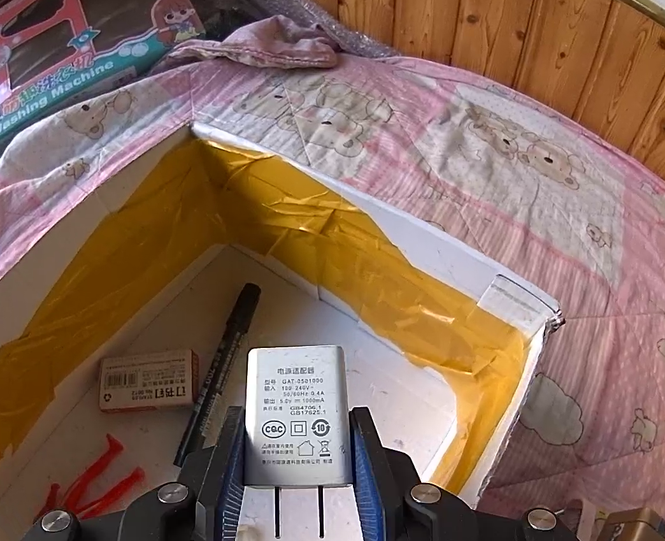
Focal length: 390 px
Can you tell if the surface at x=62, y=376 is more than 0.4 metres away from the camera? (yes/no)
No.

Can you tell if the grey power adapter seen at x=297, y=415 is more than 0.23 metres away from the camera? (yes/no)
No.

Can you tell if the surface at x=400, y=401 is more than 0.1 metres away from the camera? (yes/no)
Yes.

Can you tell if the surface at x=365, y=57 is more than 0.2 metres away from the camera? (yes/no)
Yes.

